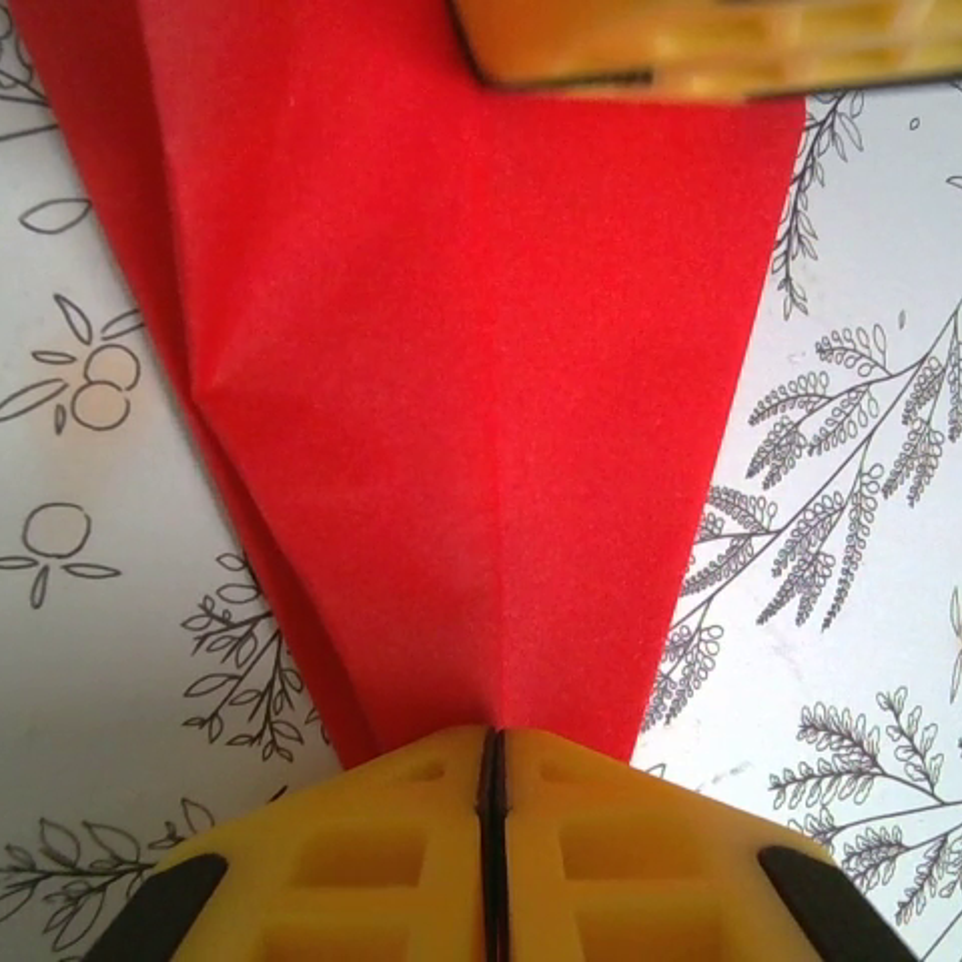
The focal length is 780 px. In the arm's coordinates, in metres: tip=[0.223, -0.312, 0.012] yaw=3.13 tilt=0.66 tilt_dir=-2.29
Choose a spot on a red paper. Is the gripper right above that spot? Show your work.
Red paper: at (471, 301)
Going straight down, the gripper lands at: (483, 763)
Offset right in the picture: about -0.003 m
Offset up in the picture: about 0.056 m
Picture right, in the arm's axes = (cos(yaw), sin(yaw)) = (cos(3.13), sin(3.13)) = (-1.000, 0.012)
Picture up, in the arm's axes = (-sin(yaw), cos(yaw)) = (-0.012, -1.000)
Move = offset right * picture right + offset up * picture up = -0.003 * (-1.000, 0.012) + 0.056 * (-0.012, -1.000) = (0.002, -0.056) m
Goal = tip + move = (0.223, -0.312) + (0.002, -0.056) = (0.225, -0.368) m
Distance to move = sqrt(0.002^2 + (-0.056)^2) = 0.056 m
Lined up (within 0.02 m)? 0.056 >= 0.02, so no
